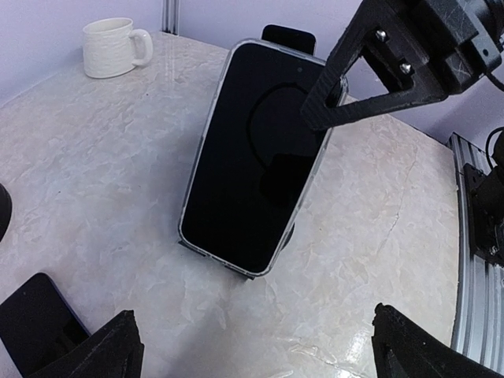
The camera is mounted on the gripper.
- With y measured upward from the image's bottom edge, which of the phone seen at (260, 153) or the white mug seen at (109, 43) comes first when sorting by y ascending?
- The phone
- Which way would you flick the phone seen at (260, 153), left or right from the camera's view, to shrink its gap to the white mug seen at (109, 43)?
- Left
- If this photo were flipped upside down, would the phone seen at (260, 153) appear above the white mug seen at (109, 43)?
- Yes
- First claim: the white mug seen at (109, 43) is nearer the camera than the phone seen at (260, 153). Second claim: the phone seen at (260, 153) is nearer the camera than the white mug seen at (109, 43). Which is true, the first claim or the second claim?
- The second claim
- If the white mug seen at (109, 43) and the phone seen at (260, 153) got mixed up and traded places, where would the white mug seen at (109, 43) sit relative to the phone seen at (260, 153) afterward, right or left?
- Right
